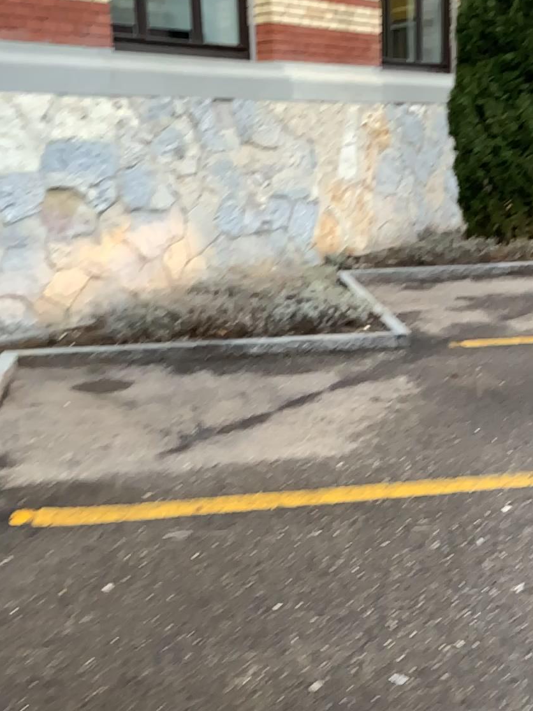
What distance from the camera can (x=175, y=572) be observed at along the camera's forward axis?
322 centimetres

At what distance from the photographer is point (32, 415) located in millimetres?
4754

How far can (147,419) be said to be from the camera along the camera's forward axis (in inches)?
186

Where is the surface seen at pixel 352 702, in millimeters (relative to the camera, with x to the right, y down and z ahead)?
(210, 845, 2439)

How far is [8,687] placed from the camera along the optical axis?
258 cm

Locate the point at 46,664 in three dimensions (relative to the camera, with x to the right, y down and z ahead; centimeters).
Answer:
(-58, 82, 269)

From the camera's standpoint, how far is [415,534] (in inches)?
134

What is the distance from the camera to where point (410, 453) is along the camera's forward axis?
4183 mm

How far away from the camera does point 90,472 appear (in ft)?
13.5

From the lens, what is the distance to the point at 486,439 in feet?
14.1

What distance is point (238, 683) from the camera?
8.37ft
